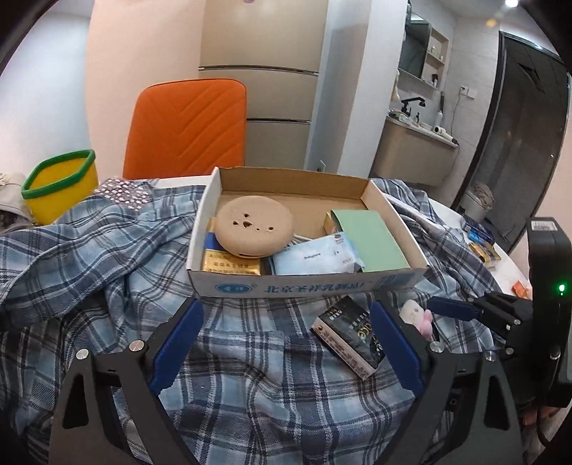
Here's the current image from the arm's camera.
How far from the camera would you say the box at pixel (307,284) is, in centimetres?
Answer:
18.5 centimetres
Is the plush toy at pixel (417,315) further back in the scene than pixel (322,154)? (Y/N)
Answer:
N
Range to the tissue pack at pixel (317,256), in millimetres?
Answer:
197 millimetres
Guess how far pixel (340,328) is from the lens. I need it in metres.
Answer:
0.152 metres
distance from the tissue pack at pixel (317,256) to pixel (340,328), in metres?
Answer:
0.070 metres
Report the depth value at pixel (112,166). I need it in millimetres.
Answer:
1194 millimetres
